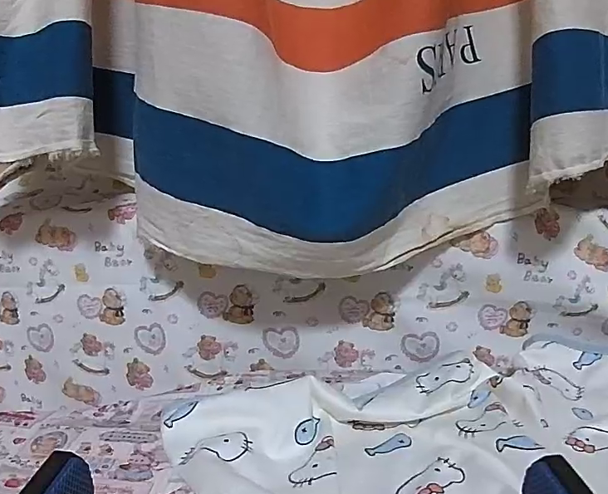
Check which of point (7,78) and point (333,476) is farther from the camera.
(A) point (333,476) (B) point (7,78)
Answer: (B) point (7,78)
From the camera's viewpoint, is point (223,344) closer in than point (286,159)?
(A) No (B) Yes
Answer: (A) No
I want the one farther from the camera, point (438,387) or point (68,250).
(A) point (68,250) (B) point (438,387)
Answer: (A) point (68,250)
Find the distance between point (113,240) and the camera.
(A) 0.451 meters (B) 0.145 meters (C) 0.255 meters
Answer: (A) 0.451 meters
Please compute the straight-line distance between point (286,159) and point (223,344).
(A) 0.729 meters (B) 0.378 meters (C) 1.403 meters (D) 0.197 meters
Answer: (D) 0.197 meters
